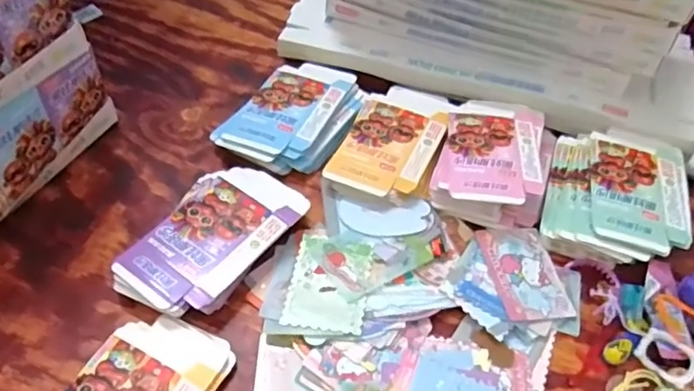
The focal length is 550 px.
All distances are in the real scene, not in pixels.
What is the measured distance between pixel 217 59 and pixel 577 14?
1.263 feet

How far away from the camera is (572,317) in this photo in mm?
456

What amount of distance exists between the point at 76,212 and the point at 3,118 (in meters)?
0.099

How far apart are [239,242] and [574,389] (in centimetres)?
28.4

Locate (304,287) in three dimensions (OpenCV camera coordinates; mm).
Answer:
(-34, 74, 446)

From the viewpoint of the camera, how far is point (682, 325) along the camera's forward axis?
45.7cm

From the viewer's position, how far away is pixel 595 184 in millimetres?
502

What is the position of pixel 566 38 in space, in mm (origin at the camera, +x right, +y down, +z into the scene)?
(212, -151, 533)

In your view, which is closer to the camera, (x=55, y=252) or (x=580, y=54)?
(x=55, y=252)

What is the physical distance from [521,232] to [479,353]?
12.6 centimetres

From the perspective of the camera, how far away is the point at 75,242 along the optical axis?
1.565ft

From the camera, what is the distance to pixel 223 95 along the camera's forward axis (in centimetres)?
60.5

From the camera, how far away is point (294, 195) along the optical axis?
0.488 m

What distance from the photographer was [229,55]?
0.646 m

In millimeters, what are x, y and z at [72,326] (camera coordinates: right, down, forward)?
(-212, 101, 427)

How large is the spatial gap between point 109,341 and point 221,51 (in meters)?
0.367

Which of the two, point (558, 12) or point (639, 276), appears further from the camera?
point (558, 12)

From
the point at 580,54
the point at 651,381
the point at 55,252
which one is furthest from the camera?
the point at 580,54

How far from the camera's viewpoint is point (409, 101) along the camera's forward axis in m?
0.581

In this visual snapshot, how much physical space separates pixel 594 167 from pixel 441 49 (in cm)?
20.3

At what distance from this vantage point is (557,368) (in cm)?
43.1

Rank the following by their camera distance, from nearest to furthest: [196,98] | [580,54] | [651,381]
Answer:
1. [651,381]
2. [580,54]
3. [196,98]

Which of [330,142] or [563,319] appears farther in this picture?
[330,142]
